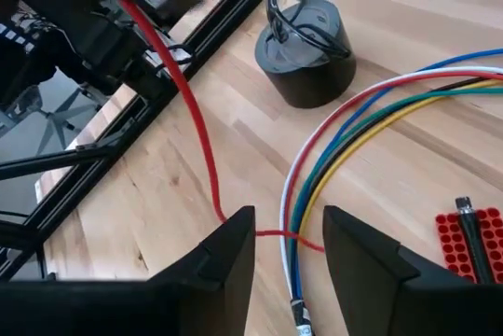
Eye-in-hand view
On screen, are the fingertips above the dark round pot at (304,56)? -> No.
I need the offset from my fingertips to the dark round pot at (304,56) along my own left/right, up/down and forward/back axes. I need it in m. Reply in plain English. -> Using the gripper's own axes, the move from the fingertips to the dark round pot at (304,56) is 0.032 m right, 0.052 m up and 0.244 m forward.
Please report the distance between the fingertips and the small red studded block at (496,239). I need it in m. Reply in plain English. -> The separation between the fingertips and the small red studded block at (496,239) measures 0.208 m.
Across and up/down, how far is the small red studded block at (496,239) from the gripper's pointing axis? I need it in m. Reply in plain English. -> Aligning the claw with the small red studded block at (496,239) in the end effector's frame takes 0.167 m right and 0.077 m down.
